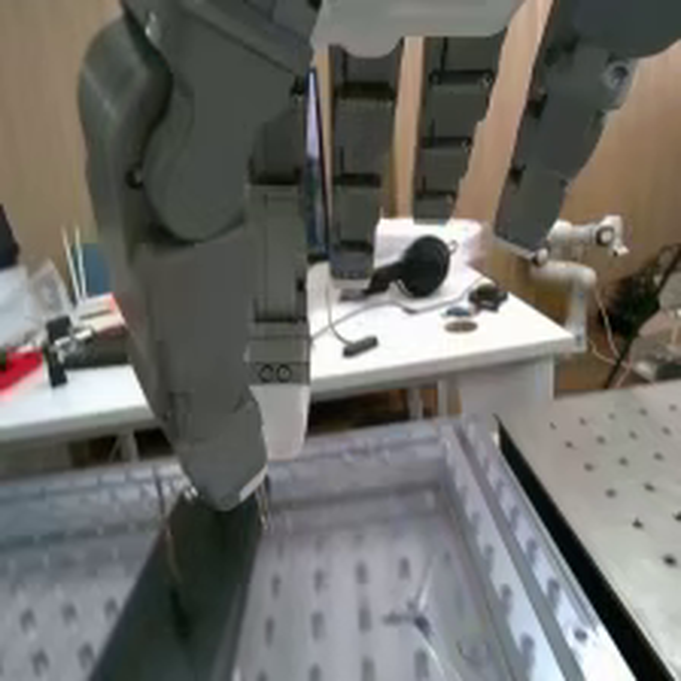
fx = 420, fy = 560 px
Point (123, 375) is at a depth of 77.9 cm.
The estimated distance from point (414, 77) to point (123, 375) is 211.0 cm.
Comparing how far point (414, 77) and point (621, 457) are from the camera, the farther is point (414, 77).
The photo places point (661, 95) at a depth of 247.7 cm.
Measured in 3D, the distance from point (68, 144) to point (463, 524) is 299.4 cm.
